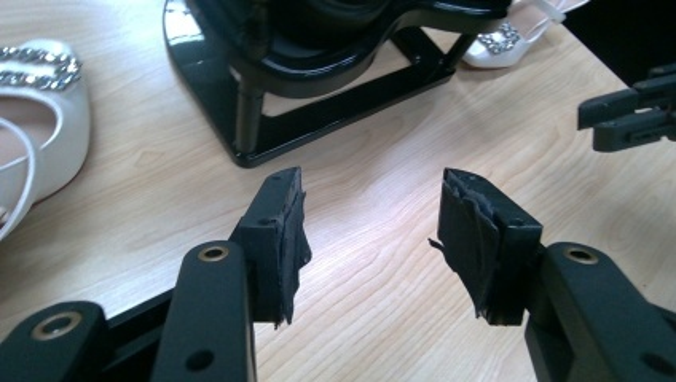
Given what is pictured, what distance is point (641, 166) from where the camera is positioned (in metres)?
0.422

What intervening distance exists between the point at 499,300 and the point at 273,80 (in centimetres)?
15.8

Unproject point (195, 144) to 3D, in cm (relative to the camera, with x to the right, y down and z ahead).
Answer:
(-11.1, -3.7, 26.9)

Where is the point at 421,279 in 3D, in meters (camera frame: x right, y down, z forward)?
(0.066, 0.069, 0.271)

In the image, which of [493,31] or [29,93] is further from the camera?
[493,31]

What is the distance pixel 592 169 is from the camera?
39.3 cm

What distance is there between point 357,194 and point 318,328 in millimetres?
110

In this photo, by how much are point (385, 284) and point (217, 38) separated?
0.197 m

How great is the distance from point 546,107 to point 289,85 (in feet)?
1.197

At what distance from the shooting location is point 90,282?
0.682 feet

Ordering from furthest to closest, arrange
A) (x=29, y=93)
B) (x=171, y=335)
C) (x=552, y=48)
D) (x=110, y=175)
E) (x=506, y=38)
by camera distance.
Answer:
(x=552, y=48) → (x=506, y=38) → (x=110, y=175) → (x=29, y=93) → (x=171, y=335)

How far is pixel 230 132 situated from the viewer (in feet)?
0.883

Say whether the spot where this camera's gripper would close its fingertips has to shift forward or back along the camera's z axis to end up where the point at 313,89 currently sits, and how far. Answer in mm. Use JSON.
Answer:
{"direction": "forward", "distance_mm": 89}

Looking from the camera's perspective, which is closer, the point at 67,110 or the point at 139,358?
the point at 139,358

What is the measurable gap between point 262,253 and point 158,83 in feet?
0.876

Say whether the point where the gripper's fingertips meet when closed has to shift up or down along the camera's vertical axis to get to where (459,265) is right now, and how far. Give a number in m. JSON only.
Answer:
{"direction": "down", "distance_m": 0.018}

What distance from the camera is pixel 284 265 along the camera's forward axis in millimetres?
82

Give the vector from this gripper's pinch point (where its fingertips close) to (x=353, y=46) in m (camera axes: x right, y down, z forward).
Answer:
(-0.001, -0.087, 0.092)

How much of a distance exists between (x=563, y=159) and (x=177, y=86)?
402 millimetres

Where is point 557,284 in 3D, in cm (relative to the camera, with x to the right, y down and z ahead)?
(4.0, 1.7, 6.3)

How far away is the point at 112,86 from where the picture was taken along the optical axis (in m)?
0.271

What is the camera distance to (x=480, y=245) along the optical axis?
0.269ft

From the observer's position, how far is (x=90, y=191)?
0.758ft

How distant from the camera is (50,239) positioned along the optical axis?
0.212m

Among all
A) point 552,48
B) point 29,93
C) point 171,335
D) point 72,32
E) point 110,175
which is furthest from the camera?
point 552,48

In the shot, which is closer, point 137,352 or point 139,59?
point 137,352

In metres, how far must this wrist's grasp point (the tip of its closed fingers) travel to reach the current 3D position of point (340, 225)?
0.163
